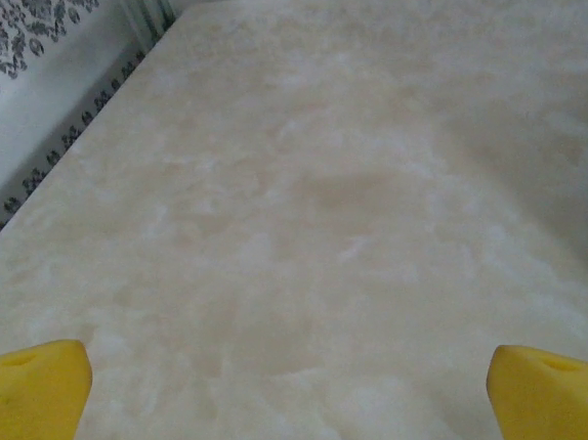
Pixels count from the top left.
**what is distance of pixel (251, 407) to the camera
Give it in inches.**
Approximately 6.2 inches

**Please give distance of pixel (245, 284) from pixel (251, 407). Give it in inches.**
Approximately 2.2 inches

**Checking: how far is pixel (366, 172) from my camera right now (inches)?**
Approximately 8.8 inches

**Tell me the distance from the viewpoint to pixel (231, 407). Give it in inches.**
Approximately 6.2 inches

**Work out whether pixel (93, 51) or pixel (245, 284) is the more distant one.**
Pixel (93, 51)

